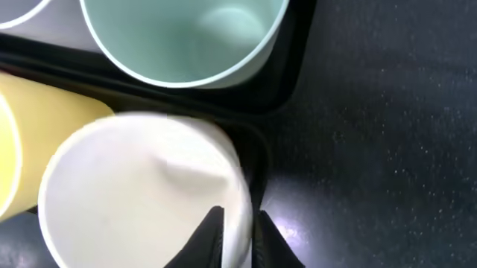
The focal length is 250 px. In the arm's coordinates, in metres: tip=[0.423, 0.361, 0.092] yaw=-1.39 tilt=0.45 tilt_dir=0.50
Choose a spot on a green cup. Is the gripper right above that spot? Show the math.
Green cup: at (182, 43)
Going straight down, the gripper lands at: (254, 181)
Gap right in the image ≈ -0.049 m
Gap up in the image ≈ 0.089 m
Image right, in the arm's axes = (cos(yaw), sin(yaw)) = (cos(-1.39), sin(-1.39)) = (0.180, -0.984)
Image up, in the arm's axes = (-sin(yaw), cos(yaw)) = (0.984, 0.180)
Move = gap right × image right + gap up × image up = -0.049 × (0.180, -0.984) + 0.089 × (0.984, 0.180) = (0.079, 0.064) m
Target = tip + move = (0.423, 0.361) + (0.079, 0.064) = (0.502, 0.425) m
Length of the move = √(0.079² + 0.064²) = 0.102 m
Lined up (within 0.02 m)? 0.102 ≥ 0.02, so no
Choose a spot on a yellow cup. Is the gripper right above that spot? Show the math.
Yellow cup: at (45, 112)
Going straight down, the gripper lands at: (254, 181)
Gap right in the image ≈ -0.094 m
Gap up in the image ≈ 0.042 m
Image right, in the arm's axes = (cos(yaw), sin(yaw)) = (cos(-1.39), sin(-1.39)) = (0.180, -0.984)
Image up, in the arm's axes = (-sin(yaw), cos(yaw)) = (0.984, 0.180)
Move = gap right × image right + gap up × image up = -0.094 × (0.180, -0.984) + 0.042 × (0.984, 0.180) = (0.024, 0.100) m
Target = tip + move = (0.423, 0.361) + (0.024, 0.100) = (0.447, 0.461) m
Length of the move = √(0.024² + 0.100²) = 0.103 m
Lined up (within 0.02 m)? 0.103 ≥ 0.02, so no
